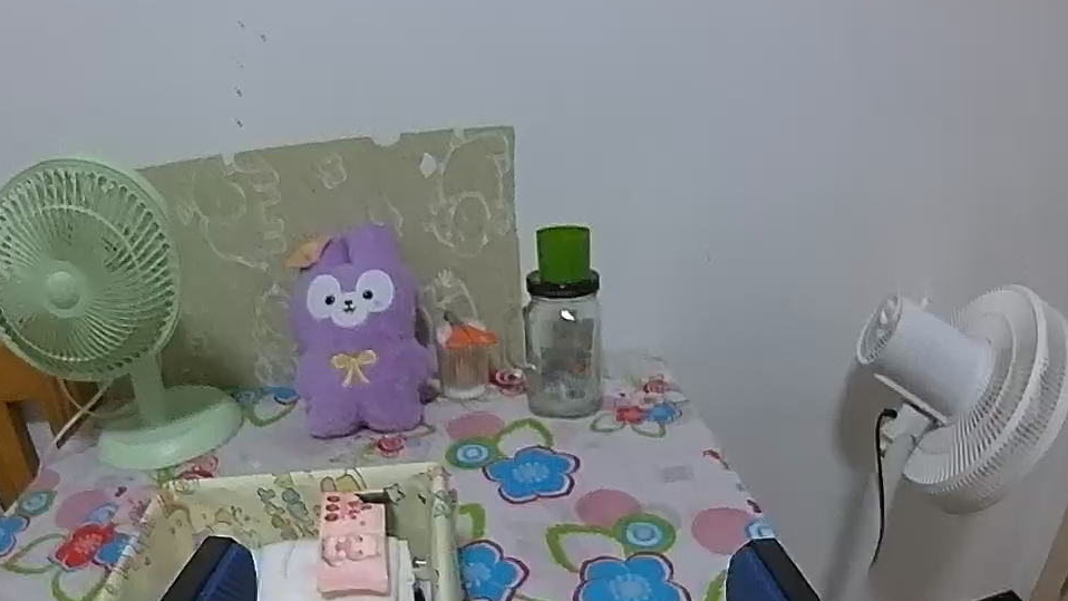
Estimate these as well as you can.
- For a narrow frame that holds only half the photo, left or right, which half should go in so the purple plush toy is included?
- left
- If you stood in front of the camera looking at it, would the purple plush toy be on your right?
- yes
